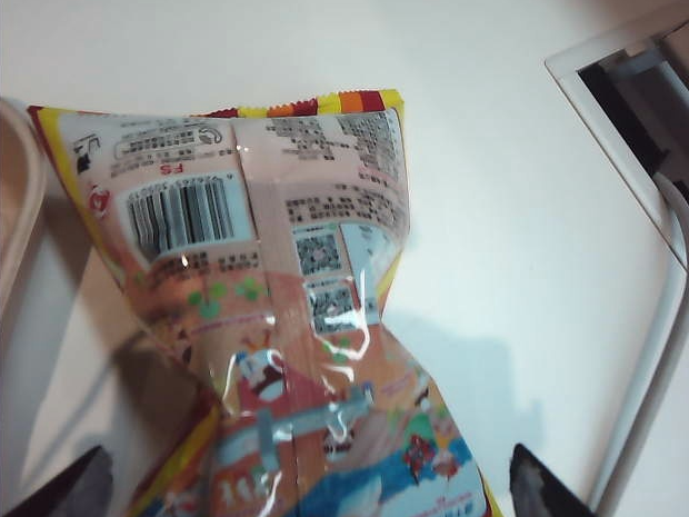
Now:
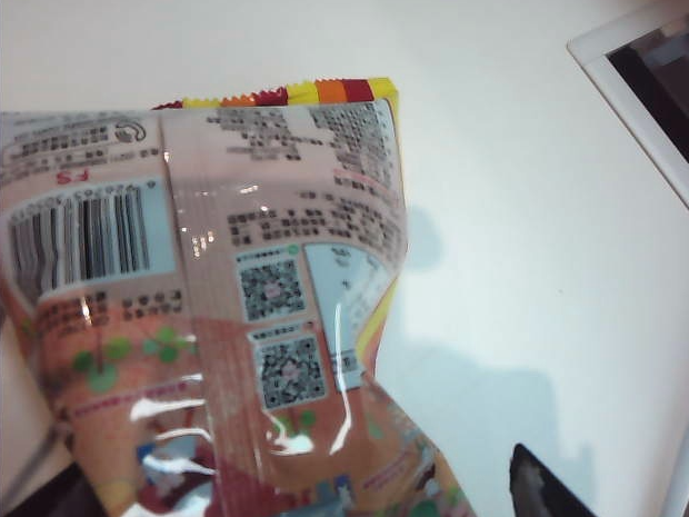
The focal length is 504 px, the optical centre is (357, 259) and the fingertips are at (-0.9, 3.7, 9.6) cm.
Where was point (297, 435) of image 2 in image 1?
[337, 353]
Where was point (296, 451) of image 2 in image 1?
[336, 364]
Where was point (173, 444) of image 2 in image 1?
[258, 354]
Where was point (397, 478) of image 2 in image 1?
[402, 391]
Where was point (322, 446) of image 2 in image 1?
[354, 361]
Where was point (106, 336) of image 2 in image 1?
[209, 282]
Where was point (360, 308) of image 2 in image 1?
[375, 272]
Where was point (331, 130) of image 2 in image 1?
[355, 136]
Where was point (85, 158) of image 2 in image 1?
[178, 155]
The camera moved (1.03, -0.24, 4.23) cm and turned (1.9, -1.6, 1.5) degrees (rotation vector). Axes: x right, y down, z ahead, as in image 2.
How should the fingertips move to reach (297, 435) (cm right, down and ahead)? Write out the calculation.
In image 1: (337, 353)
Lens distortion: small
With the camera's turn undone = (337, 353) rotated by (-1.9, 1.6, -1.5) degrees = (354, 371)
Parallax in y = 371 - 435 = -64 px
Pixels from centre = 371 - 259 = 112 px
Depth = (focal length * move down - pixels from centre * move ahead) / parallax = (504 * (-0.24) - 112 * 4.23) / (-64) = (-120.96 - 473.76) / (-64) = -594.72 / (-64) = 9.3 cm
Right of the camera = (x - centre x) * depth / focal length = (297 - 357) * 9.3 / 504 = -1.1 cm
Down from the camera = (y - centre y) * depth / focal length = (435 - 259) * 9.3 / 504 = 3.2 cm
From the fingertips = (right, down, depth) - fingertips = (-1.1, 3.2, 9.3) - (-0.9, 3.7, 9.6) = (-0.2, -0.5, -0.3) cm
Would the fingertips close on that exact spot? yes
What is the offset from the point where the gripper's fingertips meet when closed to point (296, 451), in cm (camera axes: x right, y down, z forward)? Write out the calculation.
In image 1: (336, 364)
Lens distortion: small
With the camera's turn undone = (336, 364) rotated by (-1.9, 1.6, -1.5) degrees = (353, 382)
Parallax in y = 382 - 451 = -69 px
Pixels from centre = 382 - 259 = 123 px
Depth = (focal length * move down - pixels from centre * move ahead) / parallax = (504 * (-0.24) - 123 * 4.23) / (-69) = (-120.96 - 520.29) / (-69) = -641.25 / (-69) = 9.3 cm
Right of the camera = (x - centre x) * depth / focal length = (296 - 357) * 9.3 / 504 = -1.1 cm
Down from the camera = (y - centre y) * depth / focal length = (451 - 259) * 9.3 / 504 = 3.5 cm
From the fingertips = (right, down, depth) - fingertips = (-1.1, 3.5, 9.3) - (-0.9, 3.7, 9.6) = (-0.2, -0.2, -0.3) cm
Would the fingertips close on that exact spot? yes
